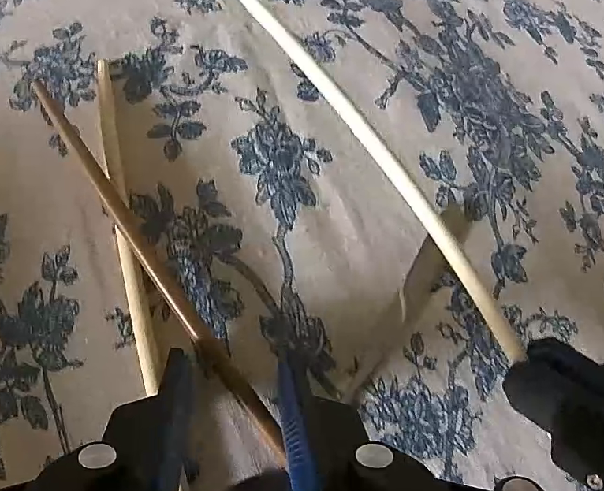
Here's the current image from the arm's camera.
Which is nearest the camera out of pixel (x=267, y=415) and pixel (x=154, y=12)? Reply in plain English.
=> Should be pixel (x=267, y=415).
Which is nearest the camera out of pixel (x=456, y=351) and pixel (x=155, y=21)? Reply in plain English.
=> Should be pixel (x=456, y=351).
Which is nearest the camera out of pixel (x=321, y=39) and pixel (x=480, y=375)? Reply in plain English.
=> Should be pixel (x=480, y=375).
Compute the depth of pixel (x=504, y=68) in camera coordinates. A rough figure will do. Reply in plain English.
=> About 20 cm.
